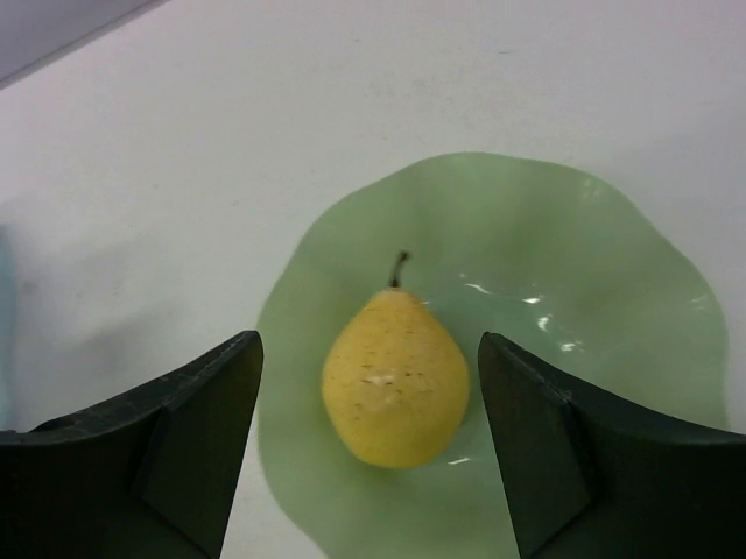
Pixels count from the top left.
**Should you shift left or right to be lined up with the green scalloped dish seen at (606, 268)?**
right

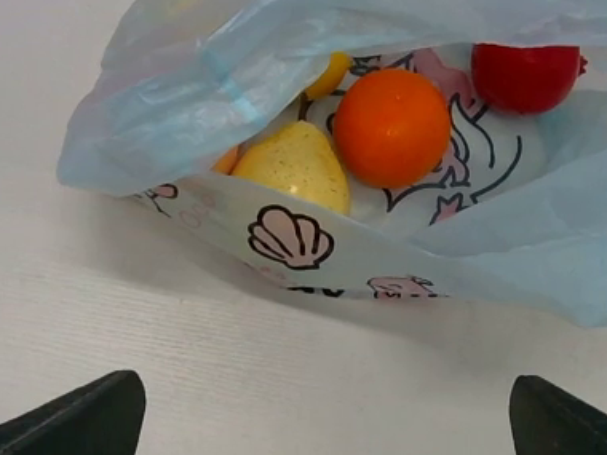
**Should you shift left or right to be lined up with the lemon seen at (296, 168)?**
left

